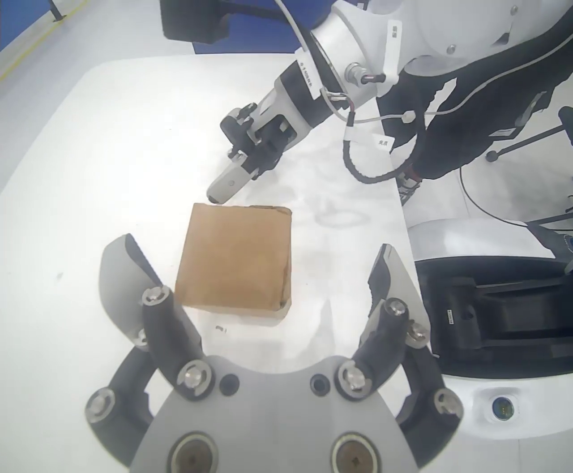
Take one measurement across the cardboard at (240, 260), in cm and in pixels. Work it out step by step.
True size ~ 8.2 cm
Endpoints: (181, 258), (290, 263)
Size in pixels = sqrt((290 - 181)**2 + (263 - 258)**2) = 109 px
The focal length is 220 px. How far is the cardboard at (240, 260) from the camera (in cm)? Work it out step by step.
Depth = focal length * true size / size in pixels = 220 * 8.2 / 109 = 16.6 cm
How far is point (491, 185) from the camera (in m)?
1.097
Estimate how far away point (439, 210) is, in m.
1.031
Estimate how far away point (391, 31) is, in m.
0.124
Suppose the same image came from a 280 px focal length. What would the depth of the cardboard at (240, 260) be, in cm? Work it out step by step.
Depth = focal length * true size / size in pixels = 280 * 8.2 / 109 = 21.1 cm
